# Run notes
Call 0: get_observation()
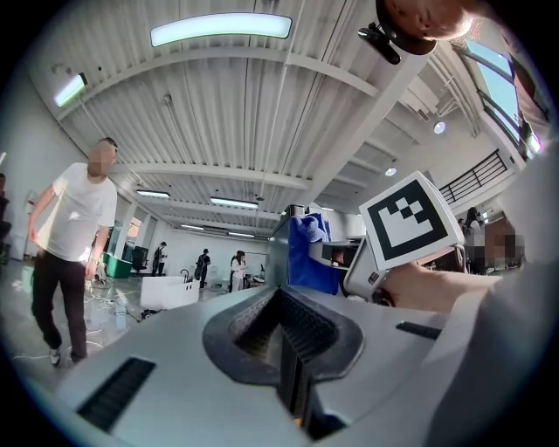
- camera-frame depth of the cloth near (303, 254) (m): 0.20
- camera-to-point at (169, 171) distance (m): 2.21
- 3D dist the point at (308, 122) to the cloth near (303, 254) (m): 2.01
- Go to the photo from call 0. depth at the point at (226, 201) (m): 2.98
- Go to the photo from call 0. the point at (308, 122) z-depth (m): 1.56
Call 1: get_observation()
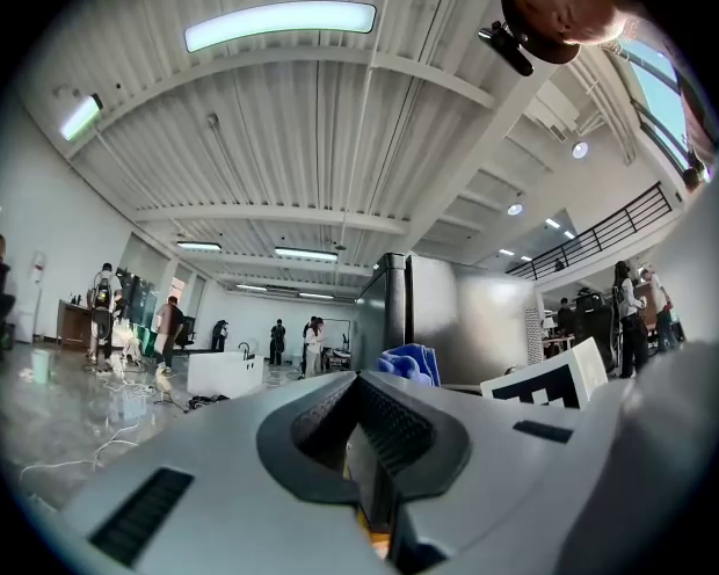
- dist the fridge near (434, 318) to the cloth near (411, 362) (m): 0.09
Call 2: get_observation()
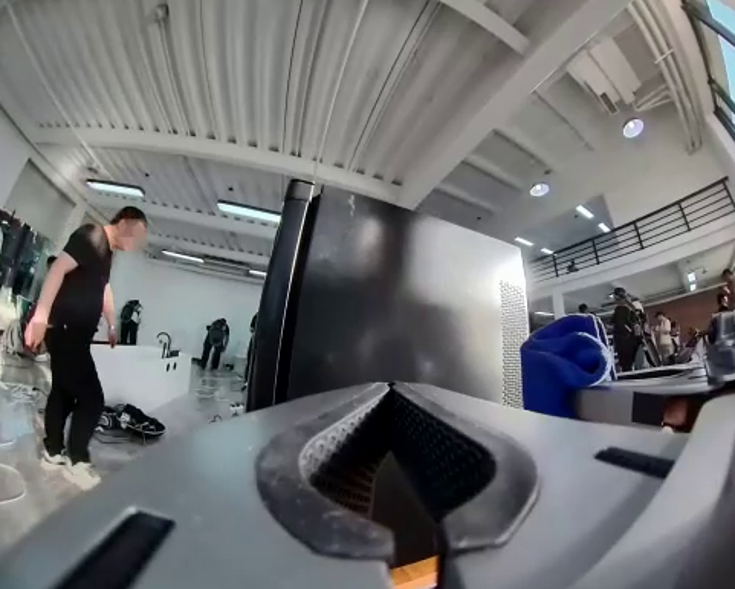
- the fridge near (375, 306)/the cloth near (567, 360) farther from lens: fridge
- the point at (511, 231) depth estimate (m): 4.17
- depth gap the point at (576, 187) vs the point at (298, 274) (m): 2.65
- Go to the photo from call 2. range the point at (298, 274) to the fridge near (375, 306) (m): 0.09
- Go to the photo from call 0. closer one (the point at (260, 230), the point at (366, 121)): point at (366, 121)
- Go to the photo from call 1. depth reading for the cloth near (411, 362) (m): 0.19
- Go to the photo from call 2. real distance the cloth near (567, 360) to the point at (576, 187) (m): 4.90
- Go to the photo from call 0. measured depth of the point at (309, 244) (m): 0.20
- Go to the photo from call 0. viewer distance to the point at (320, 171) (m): 2.32
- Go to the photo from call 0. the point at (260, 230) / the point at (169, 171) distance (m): 3.45
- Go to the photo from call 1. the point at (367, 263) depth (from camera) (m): 4.26
